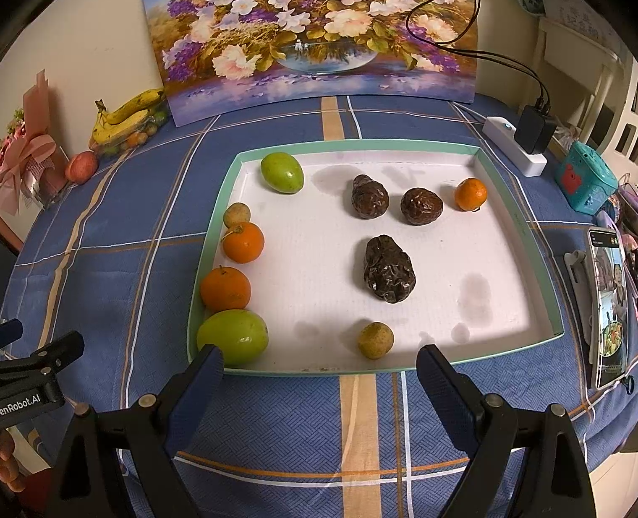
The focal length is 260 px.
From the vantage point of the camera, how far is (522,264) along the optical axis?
0.629 feet

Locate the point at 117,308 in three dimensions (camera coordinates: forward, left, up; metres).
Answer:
(0.214, 0.218, -0.049)

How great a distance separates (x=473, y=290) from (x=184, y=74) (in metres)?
0.55

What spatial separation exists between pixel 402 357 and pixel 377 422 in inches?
1.98

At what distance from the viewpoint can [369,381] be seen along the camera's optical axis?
164 mm

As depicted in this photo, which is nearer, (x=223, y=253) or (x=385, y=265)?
(x=385, y=265)

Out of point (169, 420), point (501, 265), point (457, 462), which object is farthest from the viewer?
point (501, 265)

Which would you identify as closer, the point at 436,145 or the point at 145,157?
the point at 436,145

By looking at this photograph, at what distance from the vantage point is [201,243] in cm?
24.4

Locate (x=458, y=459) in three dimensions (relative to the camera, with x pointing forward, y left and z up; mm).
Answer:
(120, -100, -139)

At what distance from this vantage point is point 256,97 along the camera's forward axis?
1.288 ft

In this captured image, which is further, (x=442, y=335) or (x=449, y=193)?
(x=449, y=193)

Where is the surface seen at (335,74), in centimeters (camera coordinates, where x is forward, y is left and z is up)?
(36.3, -2.8, 32.2)

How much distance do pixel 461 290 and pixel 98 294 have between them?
38.8cm

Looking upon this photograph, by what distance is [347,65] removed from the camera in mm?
351

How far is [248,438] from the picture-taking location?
14.5 cm

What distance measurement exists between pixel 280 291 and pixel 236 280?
1.54 inches

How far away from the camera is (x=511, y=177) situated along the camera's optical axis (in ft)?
0.83

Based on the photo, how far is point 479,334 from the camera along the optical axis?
0.556 feet

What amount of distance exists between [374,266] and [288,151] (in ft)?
0.56

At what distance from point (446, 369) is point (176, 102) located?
0.56 m

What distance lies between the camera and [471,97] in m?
0.36

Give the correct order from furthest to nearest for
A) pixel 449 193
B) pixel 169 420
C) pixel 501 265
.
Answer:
1. pixel 449 193
2. pixel 501 265
3. pixel 169 420
